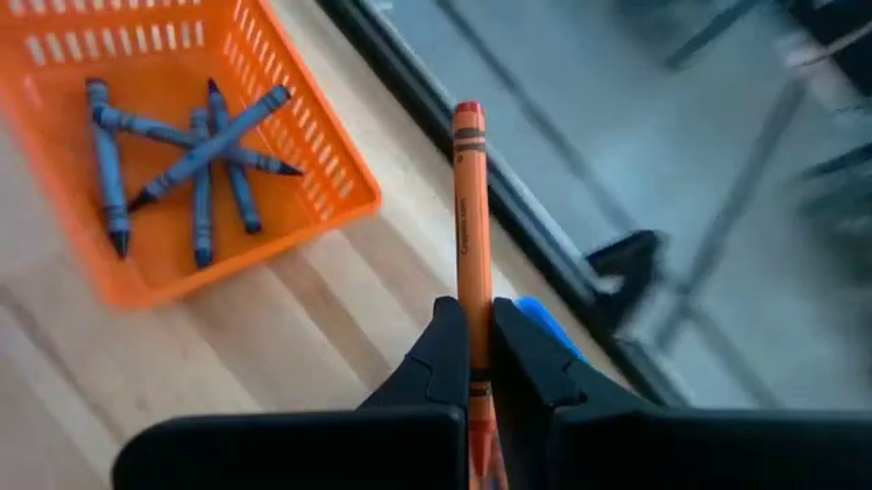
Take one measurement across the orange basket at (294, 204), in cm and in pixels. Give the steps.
Real span ≈ 11.7 cm
Edge pixels: (44, 183), (292, 49)
Apparent span = √((292 − 44)² + (183 − 49)²) = 282 px
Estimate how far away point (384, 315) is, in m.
0.249
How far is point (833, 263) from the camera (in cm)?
273.5
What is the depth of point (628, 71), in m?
2.394
